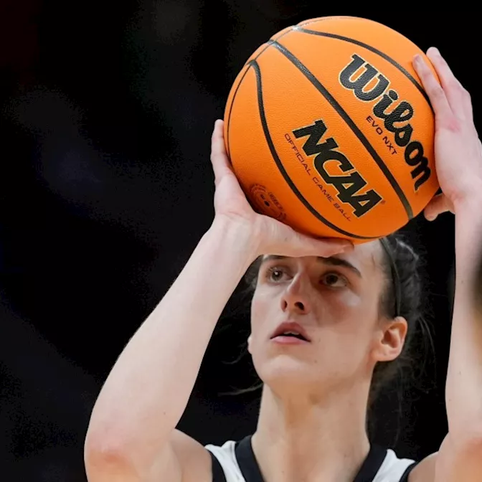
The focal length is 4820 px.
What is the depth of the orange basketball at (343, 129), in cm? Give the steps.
Edges: (335, 15), (335, 237)
Physical size ≈ 19.8 cm
Size in pixels = 237 - 15 = 222 px
Distance from the camera = focal length × physical size / size in pixels = 4820 × 19.8 / 222 = 429.9 cm
